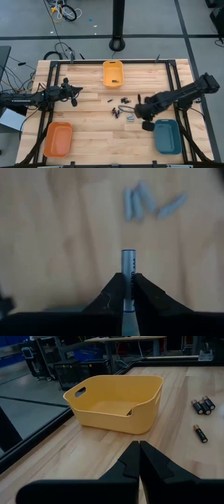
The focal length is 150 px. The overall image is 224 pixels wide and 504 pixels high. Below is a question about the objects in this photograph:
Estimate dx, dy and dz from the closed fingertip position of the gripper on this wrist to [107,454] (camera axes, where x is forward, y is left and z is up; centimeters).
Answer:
(16.7, 2.8, -4.2)

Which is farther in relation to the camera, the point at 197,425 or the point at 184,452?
the point at 197,425

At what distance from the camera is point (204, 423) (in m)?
0.30

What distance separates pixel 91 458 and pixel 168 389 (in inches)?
12.84

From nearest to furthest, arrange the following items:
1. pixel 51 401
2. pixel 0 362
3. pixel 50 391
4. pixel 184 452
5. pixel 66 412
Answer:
pixel 184 452 < pixel 66 412 < pixel 51 401 < pixel 50 391 < pixel 0 362

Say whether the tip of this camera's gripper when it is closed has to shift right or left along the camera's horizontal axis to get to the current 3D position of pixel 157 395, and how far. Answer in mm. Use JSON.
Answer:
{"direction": "right", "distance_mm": 65}

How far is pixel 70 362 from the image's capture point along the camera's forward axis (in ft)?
8.33

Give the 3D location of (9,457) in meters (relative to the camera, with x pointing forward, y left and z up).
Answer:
(0.296, 0.191, -0.070)

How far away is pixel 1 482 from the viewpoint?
0.873ft

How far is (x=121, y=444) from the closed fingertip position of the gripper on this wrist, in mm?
183

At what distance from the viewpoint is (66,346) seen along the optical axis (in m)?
3.21

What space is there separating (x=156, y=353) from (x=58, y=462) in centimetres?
270.9

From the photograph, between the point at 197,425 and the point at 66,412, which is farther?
the point at 66,412

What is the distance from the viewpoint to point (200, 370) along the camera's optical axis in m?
0.55

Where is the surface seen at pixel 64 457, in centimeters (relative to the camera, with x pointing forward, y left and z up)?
(28.8, 8.8, -7.0)

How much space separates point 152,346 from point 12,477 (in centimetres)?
292.5

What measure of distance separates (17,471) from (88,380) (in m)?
0.25

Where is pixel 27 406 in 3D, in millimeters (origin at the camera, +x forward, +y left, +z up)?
(2480, 1332, 215)

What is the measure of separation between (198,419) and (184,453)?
109mm

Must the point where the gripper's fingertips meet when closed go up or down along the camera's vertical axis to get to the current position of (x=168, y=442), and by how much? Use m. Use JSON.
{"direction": "down", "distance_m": 0.022}

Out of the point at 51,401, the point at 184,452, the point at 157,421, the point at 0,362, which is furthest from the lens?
the point at 0,362

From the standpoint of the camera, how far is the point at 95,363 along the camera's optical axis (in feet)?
7.76

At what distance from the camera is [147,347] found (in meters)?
2.71

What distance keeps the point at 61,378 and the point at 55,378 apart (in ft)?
2.54

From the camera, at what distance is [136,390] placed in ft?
1.25

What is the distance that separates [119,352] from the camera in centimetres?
342.8
